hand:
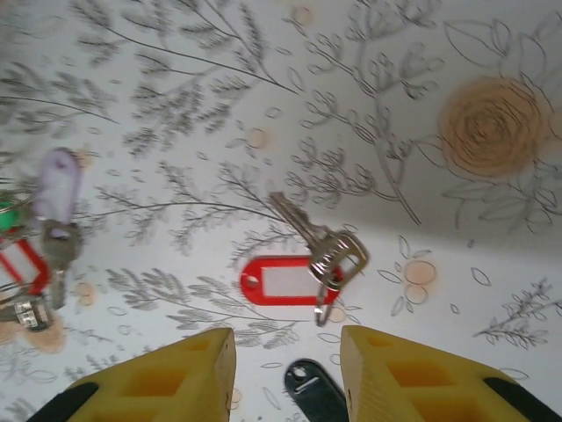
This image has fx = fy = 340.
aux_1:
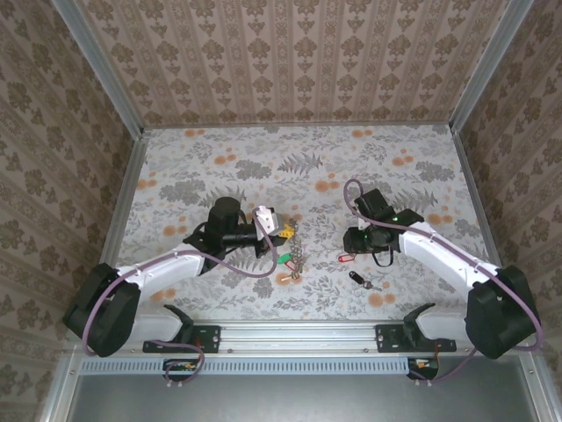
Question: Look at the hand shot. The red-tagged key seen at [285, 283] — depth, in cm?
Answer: 16.3 cm.

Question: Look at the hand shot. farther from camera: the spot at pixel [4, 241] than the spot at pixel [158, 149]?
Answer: Yes.

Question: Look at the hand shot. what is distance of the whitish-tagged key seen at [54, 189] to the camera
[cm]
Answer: 18.6 cm.

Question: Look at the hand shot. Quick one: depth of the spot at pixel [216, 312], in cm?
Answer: 17.5 cm.

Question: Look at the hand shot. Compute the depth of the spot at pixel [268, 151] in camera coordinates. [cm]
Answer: 15.7 cm.

